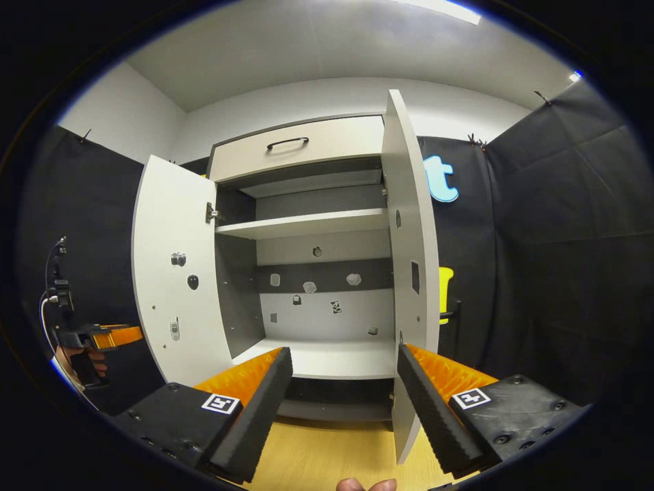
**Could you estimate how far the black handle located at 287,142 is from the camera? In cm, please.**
53.4

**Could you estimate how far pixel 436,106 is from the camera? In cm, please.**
106.7

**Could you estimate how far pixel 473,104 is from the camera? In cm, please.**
104.2

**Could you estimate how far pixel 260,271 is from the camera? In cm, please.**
84.5

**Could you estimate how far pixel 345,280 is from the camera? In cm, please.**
80.3

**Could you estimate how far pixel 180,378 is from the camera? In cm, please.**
32.3

